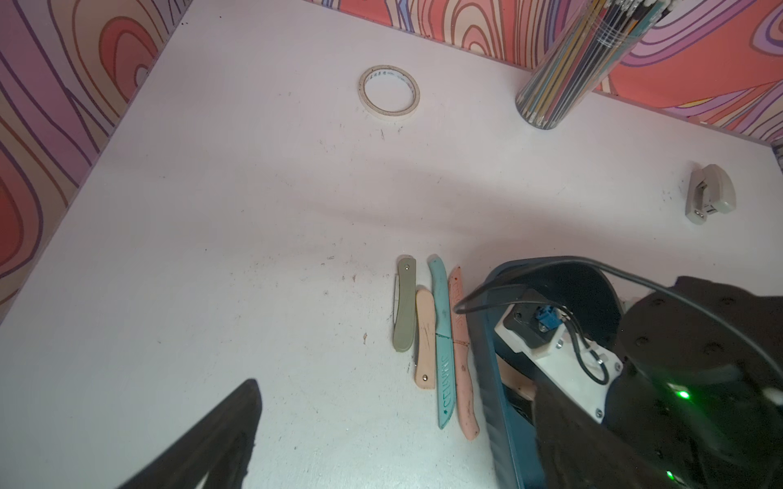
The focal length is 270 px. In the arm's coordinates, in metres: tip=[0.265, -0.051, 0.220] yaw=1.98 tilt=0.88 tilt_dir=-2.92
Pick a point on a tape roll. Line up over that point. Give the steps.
Tape roll: at (381, 70)
Where the gripper would land: (348, 371)
Error right in the picture ≈ 0.028 m
Error up in the picture ≈ 0.389 m
Picture right, in the arm's axes = (cos(yaw), sin(yaw)) = (cos(1.98), sin(1.98)) = (-0.398, 0.917)
Picture up, in the arm's axes = (-sin(yaw), cos(yaw)) = (-0.917, -0.398)
Move = error right × picture right + error up × picture up = 0.028 × (-0.398, 0.917) + 0.389 × (-0.917, -0.398) = (-0.368, -0.129) m
Target = tip + move = (0.265, -0.051) + (-0.368, -0.129) = (-0.103, -0.180) m
Length of the move = √((-0.368)² + (-0.129)²) = 0.390 m
Already lined up (within 0.02 m)? 0.390 ≥ 0.02, so no
